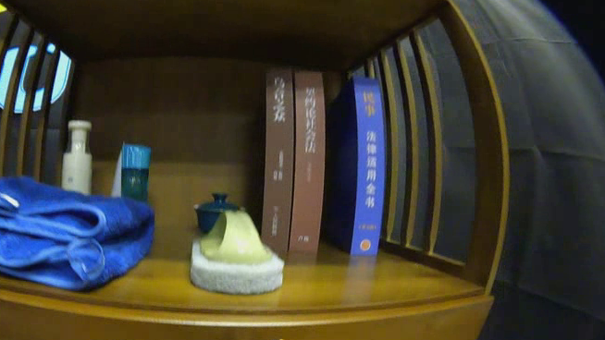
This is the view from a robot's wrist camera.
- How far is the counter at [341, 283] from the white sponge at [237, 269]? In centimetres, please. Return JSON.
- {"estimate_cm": 9.8}
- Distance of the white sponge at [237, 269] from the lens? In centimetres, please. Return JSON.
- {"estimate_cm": 19.3}
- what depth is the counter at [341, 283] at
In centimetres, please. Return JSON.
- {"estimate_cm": 24.1}
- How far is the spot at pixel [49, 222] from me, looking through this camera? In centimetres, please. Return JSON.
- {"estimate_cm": 16.1}
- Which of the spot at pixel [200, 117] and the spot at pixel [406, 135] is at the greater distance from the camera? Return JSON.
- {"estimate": "spot at pixel [200, 117]"}
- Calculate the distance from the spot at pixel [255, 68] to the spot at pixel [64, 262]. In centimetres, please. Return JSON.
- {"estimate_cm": 49.9}
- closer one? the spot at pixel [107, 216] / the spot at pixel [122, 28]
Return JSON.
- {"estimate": "spot at pixel [107, 216]"}
